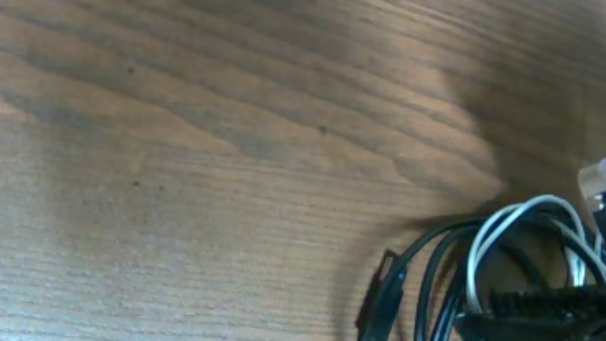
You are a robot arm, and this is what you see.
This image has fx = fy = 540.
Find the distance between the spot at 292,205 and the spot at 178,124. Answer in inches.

2.4

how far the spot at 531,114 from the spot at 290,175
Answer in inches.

5.8

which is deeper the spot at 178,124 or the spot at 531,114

spot at 531,114

